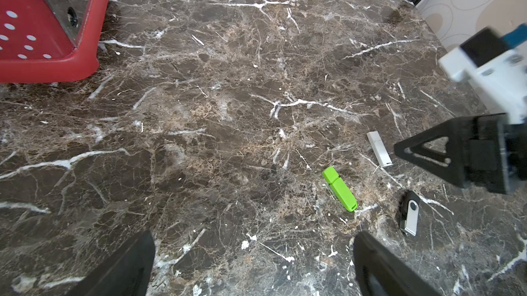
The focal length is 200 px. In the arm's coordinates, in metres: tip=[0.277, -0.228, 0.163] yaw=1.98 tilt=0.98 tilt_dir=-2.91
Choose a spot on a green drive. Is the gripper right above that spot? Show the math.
Green drive: pixel (339, 188)
Where the gripper would land: (216, 241)
Error right in the picture ≈ 0.164 m
Error up in the picture ≈ 0.062 m
Picture right, in the arm's axes = (cos(yaw), sin(yaw)) = (cos(1.98), sin(1.98)) = (-0.398, 0.917)
Picture up, in the arm's axes = (-sin(yaw), cos(yaw)) = (-0.917, -0.398)
Move = error right × picture right + error up × picture up = 0.164 × (-0.398, 0.917) + 0.062 × (-0.917, -0.398) = (-0.122, 0.126) m
New position = tip + move = (0.277, -0.228) + (-0.122, 0.126) = (0.155, -0.102) m
Distance to move = √((-0.122)² + 0.126²) = 0.175 m
Lined up (within 0.02 m)? 0.175 ≥ 0.02, so no
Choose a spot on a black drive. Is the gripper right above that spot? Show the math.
Black drive: pixel (409, 213)
Where the gripper would land: (216, 241)
Error right in the picture ≈ 0.273 m
Error up in the picture ≈ 0.033 m
Picture right, in the arm's axes = (cos(yaw), sin(yaw)) = (cos(1.98), sin(1.98)) = (-0.398, 0.917)
Picture up, in the arm's axes = (-sin(yaw), cos(yaw)) = (-0.917, -0.398)
Move = error right × picture right + error up × picture up = 0.273 × (-0.398, 0.917) + 0.033 × (-0.917, -0.398) = (-0.139, 0.237) m
New position = tip + move = (0.277, -0.228) + (-0.139, 0.237) = (0.138, 0.009) m
Distance to move = √((-0.139)² + 0.237²) = 0.275 m
Lined up (within 0.02 m)? 0.275 ≥ 0.02, so no
